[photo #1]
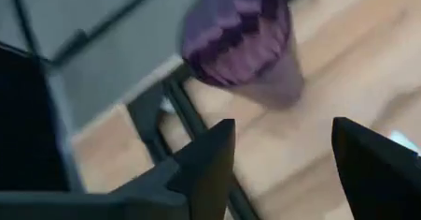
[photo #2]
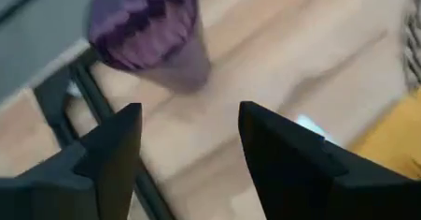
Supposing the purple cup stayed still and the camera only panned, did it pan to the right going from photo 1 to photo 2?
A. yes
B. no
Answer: A. yes
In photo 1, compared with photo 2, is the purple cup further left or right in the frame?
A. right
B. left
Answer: A. right
